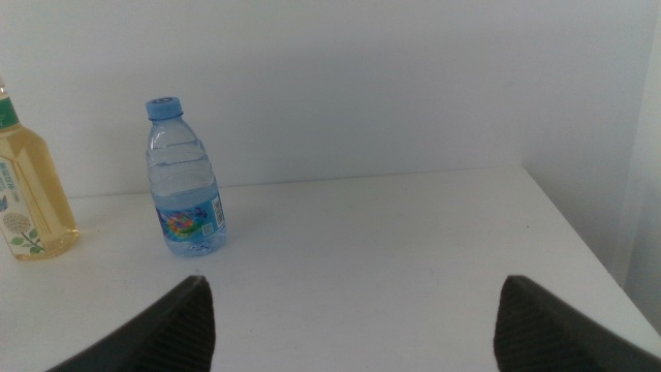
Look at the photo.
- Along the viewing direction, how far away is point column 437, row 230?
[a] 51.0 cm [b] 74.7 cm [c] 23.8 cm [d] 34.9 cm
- a
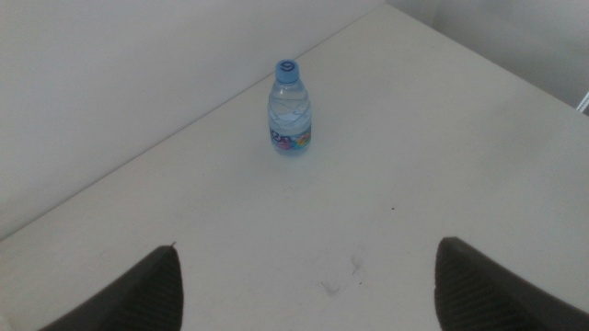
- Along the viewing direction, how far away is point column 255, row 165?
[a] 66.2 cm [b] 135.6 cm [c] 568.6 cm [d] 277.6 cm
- a
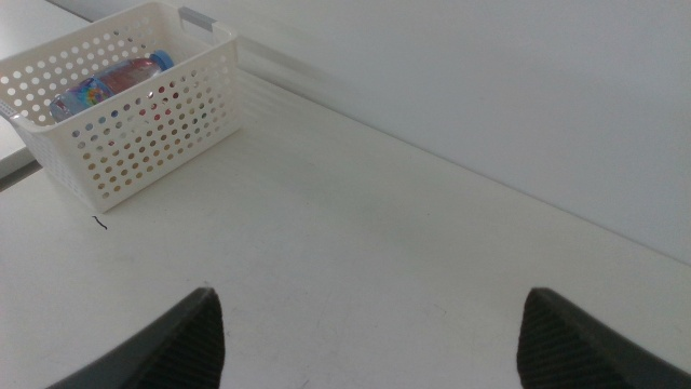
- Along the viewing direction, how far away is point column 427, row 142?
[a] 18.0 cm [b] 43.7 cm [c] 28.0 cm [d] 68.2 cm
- d
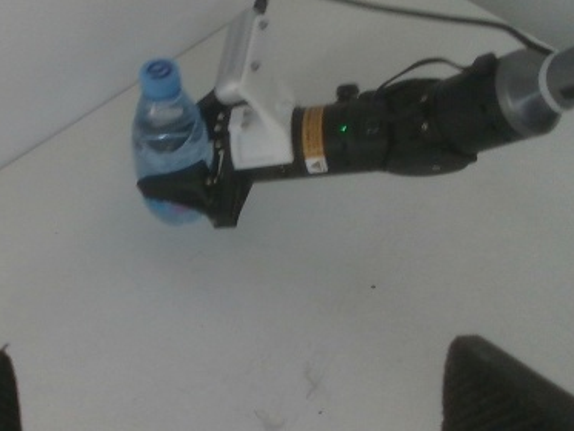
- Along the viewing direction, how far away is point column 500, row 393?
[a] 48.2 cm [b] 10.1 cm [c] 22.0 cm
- b
